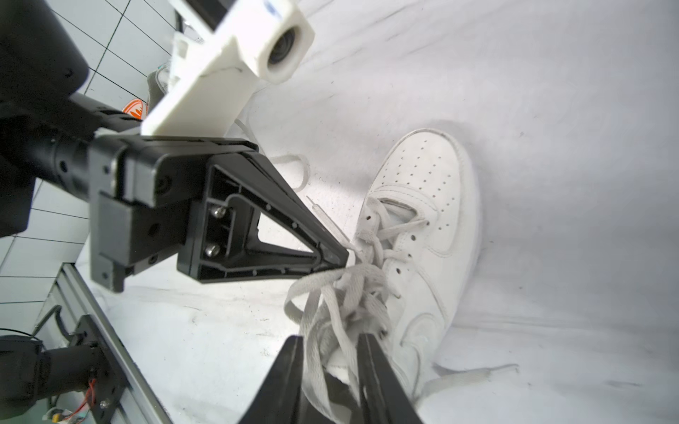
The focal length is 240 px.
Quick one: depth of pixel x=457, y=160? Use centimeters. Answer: From the viewpoint of this photo, pixel x=457, y=160 is 18 cm away.
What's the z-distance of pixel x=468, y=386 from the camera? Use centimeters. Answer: The depth of pixel x=468, y=386 is 19 cm.
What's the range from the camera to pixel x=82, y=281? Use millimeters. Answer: The depth of pixel x=82, y=281 is 524 mm.
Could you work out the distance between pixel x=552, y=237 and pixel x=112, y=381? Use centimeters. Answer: Pixel x=552, y=237 and pixel x=112, y=381 sit about 59 cm from each other.
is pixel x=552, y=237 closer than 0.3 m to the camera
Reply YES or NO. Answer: YES
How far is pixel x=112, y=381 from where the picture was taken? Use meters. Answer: The distance between the lens and pixel x=112, y=381 is 0.37 m.
